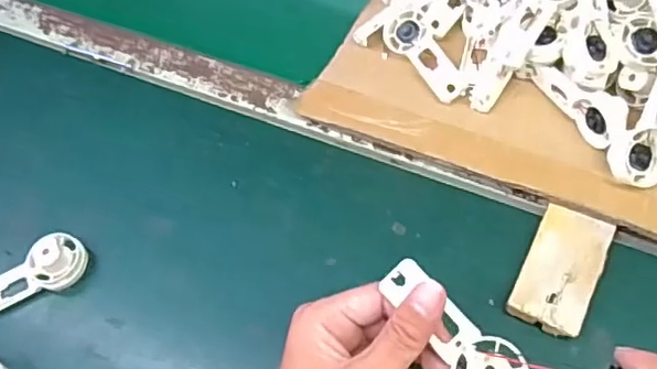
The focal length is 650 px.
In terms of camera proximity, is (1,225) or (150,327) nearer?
(150,327)

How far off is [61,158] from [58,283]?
0.127 metres

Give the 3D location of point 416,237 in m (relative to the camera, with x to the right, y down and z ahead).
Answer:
(0.065, 0.039, 0.479)

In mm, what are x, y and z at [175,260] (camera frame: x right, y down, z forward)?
(-114, 57, 498)

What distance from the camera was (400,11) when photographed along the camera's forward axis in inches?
21.63

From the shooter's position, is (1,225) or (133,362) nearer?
(133,362)

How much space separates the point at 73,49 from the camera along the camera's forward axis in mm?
615

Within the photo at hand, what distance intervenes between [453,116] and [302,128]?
12.4 cm

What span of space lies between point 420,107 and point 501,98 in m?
0.064

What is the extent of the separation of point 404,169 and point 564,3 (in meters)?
0.172

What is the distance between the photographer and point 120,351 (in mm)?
467

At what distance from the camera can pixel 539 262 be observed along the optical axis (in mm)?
444

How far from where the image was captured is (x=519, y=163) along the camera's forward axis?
0.480 metres

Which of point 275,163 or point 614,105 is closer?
point 614,105

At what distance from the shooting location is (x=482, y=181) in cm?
49.5

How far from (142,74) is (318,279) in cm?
25.9

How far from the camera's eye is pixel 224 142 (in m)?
0.542

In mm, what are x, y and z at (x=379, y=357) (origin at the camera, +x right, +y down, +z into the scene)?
(26, 87, 330)

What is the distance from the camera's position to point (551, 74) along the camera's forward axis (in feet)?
1.626

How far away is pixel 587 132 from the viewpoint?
0.472m

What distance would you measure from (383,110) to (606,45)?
17.3cm
